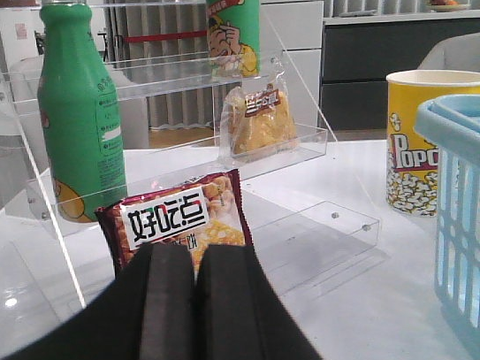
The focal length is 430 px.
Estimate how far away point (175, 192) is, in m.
0.376
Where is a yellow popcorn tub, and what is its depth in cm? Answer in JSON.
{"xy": [413, 142], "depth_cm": 54.9}
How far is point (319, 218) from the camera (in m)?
0.595
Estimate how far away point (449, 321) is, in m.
0.383
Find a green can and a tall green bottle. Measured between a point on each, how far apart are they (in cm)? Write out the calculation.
Green can: pixel (232, 29), depth ~ 51.5 cm
Tall green bottle: pixel (80, 116), depth ~ 35.1 cm
Offset in the image plane ~ 18.6 cm
Depth offset = 51.5 - 35.1 = 16.4 cm
Total distance = sqrt(offset in the image plane**2 + depth offset**2) = sqrt(18.6**2 + 16.4**2) = 24.8 cm
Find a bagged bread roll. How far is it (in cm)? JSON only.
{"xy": [261, 116], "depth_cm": 48.8}
